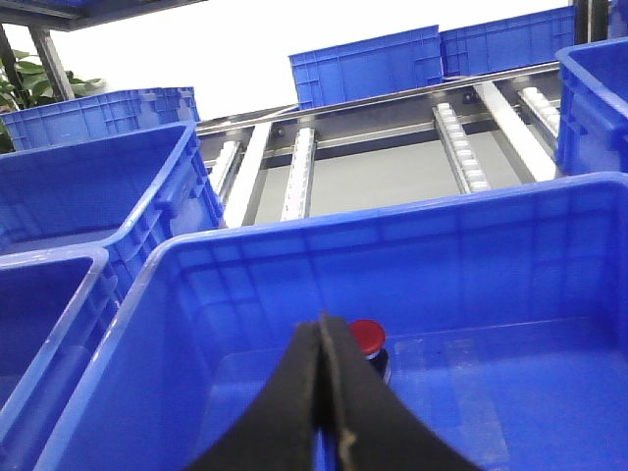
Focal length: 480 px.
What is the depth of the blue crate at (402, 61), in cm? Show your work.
Physical span ≈ 42.4 cm
Edge pixels: (295, 82), (439, 54)
Span in pixels = √((439 - 295)² + (82 - 54)²) = 147 px
Distance from the camera = focal length × physical span / span in pixels = 480 × 42.4 / 147 = 138.4 cm
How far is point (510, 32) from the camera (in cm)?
168.9
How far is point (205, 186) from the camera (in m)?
0.75
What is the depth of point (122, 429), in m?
0.35
